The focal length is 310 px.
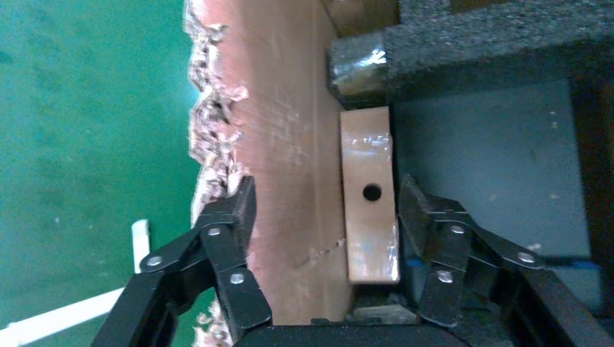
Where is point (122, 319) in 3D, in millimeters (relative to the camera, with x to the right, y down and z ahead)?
(-45, 37, 80)

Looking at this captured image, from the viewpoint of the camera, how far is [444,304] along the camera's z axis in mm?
80

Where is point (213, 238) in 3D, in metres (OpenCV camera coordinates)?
(-0.031, 0.023, 0.110)

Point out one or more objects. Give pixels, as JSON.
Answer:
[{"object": "box", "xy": [369, 196]}]

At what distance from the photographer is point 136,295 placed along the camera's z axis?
0.285ft

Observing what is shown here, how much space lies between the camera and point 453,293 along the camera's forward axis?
8.3 centimetres

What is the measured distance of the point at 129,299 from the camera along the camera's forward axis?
0.09m

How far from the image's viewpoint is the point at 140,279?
0.303 feet

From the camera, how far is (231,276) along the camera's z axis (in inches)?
3.57

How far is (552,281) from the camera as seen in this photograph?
0.09 metres

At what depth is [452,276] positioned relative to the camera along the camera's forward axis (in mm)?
89
